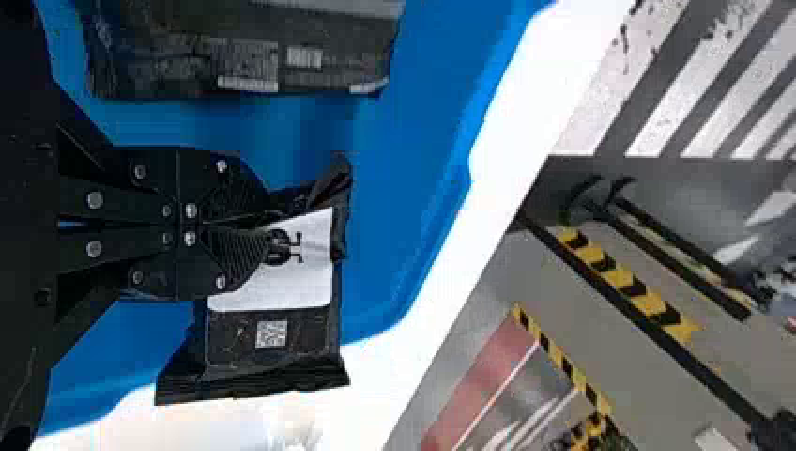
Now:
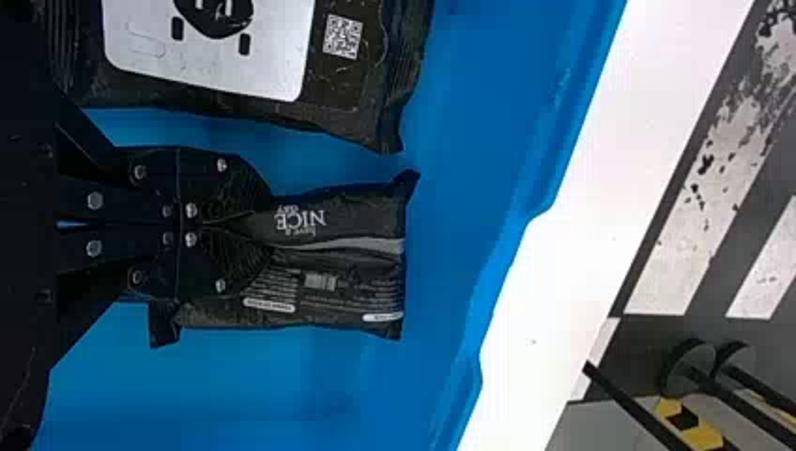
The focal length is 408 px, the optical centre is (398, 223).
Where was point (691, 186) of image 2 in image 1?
[620, 28]
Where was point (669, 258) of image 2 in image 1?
[590, 101]
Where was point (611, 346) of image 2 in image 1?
[534, 187]
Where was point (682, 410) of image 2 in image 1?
[577, 235]
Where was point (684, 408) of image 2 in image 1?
[579, 233]
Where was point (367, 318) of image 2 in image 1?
moved
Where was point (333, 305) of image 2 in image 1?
moved
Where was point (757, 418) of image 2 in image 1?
[632, 235]
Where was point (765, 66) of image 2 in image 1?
out of view
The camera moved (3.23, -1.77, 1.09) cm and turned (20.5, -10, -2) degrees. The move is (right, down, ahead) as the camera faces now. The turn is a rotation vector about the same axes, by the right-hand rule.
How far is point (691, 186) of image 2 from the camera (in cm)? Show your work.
In image 1: (620, 28)
Lens distortion: small
Corrected for the turn = (620, 28) rotated by (-20.5, 10, 2) degrees = (699, 184)
Disparity in x = 699 - 691 = 8 px, too small to triangulate
Estimated depth ~ 142.0 cm
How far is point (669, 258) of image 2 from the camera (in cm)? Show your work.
In image 1: (590, 101)
Lens distortion: small
Corrected for the turn = (590, 101) rotated by (-20.5, 10, 2) degrees = (678, 255)
Disparity in x = 678 - 669 = 9 px, too small to triangulate
Estimated depth ~ 152.4 cm
